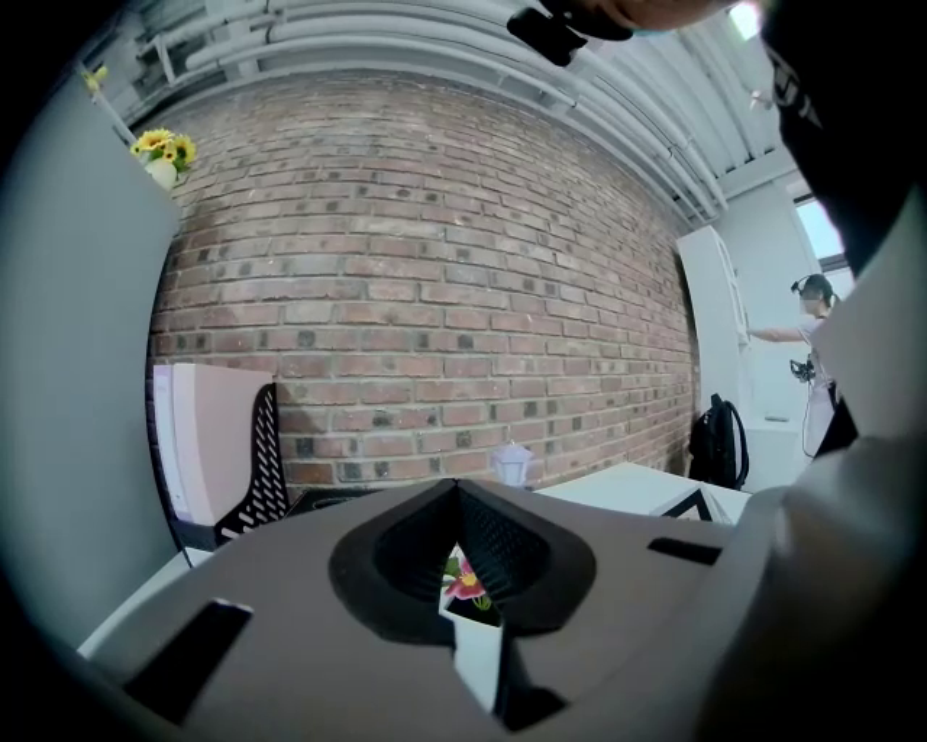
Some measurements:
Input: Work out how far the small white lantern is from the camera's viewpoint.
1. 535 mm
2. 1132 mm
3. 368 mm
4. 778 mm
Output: 3
